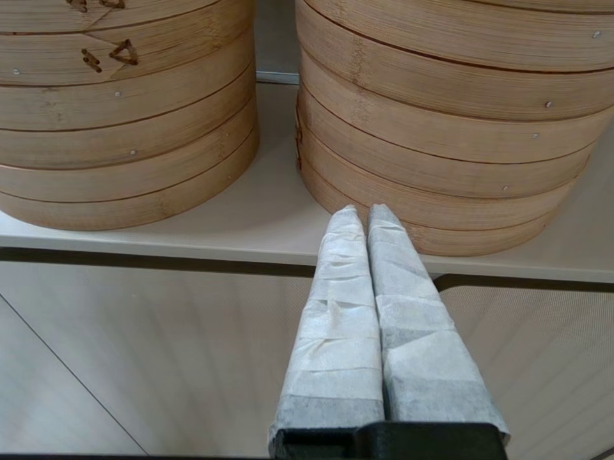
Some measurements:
Query: More than 10 in between the camera and the spot at pixel (242,148)?
Result: yep
Query: Tell me how far it is between the spot at pixel (212,53) and the spot at pixel (599,197). Give it in inches.
Result: 13 in
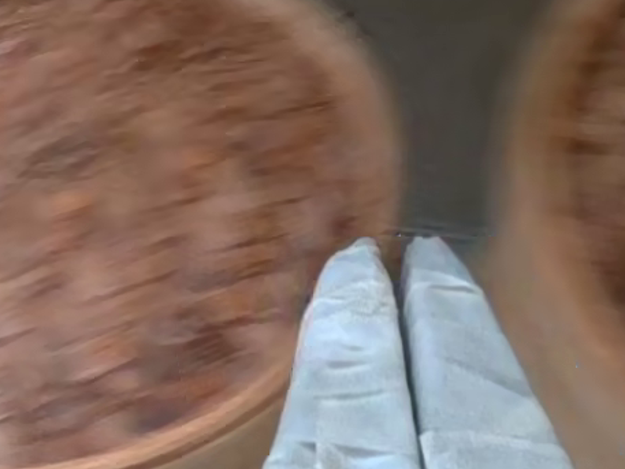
Query: More than 30 in between the camera and the spot at pixel (80,218)?
Result: nope
Query: Tell me how far it is between the spot at pixel (34,298) and the spot at pixel (483,88). Give it in inches.
Result: 17 in
